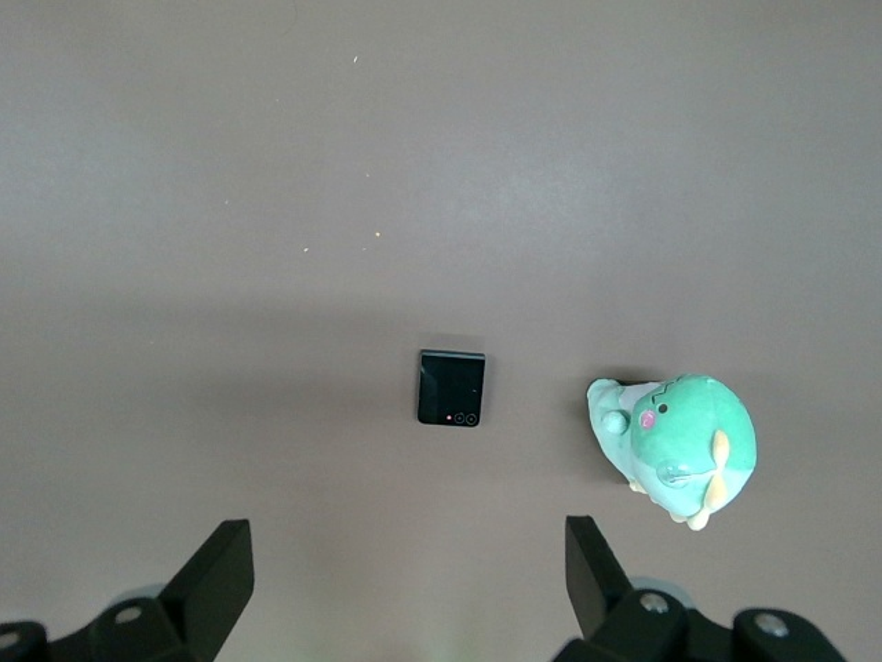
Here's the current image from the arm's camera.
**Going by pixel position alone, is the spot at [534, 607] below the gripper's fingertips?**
yes

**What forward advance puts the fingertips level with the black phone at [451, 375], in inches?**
~16.8in

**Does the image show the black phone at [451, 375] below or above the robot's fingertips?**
above

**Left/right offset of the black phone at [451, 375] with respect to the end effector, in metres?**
right 0.023m

